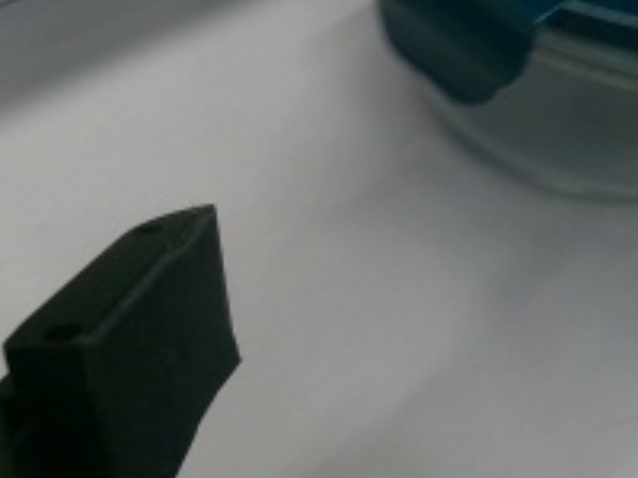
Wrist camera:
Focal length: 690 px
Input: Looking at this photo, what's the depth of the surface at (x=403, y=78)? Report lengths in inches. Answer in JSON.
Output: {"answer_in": 8.4}
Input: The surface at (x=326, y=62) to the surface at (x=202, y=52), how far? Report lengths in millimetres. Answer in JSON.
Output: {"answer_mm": 38}
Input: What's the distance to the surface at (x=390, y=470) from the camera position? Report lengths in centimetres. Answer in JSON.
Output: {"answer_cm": 14.2}
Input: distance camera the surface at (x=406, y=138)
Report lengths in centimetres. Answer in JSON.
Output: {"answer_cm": 19.8}
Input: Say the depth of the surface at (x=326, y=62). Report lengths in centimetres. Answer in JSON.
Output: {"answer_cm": 21.8}
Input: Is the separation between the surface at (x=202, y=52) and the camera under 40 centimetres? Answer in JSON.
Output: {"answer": true}
